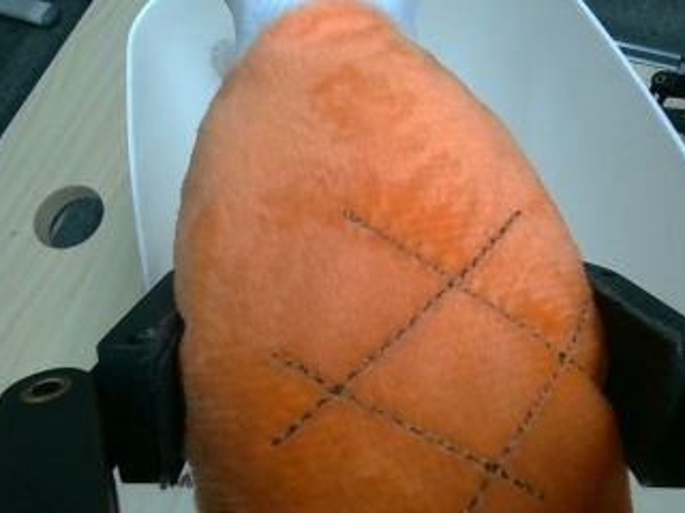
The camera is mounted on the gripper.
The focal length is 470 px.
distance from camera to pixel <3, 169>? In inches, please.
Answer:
Roughly 13.3 in from the viewpoint.
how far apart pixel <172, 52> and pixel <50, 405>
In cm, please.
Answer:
Straight line: 18.1 cm.
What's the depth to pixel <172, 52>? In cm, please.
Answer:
It's about 20.1 cm away.
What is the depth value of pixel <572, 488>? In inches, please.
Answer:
Approximately 2.7 in.
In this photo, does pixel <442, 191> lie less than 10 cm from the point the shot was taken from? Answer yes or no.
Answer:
yes
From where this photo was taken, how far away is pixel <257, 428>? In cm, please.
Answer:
Depth: 6.4 cm.
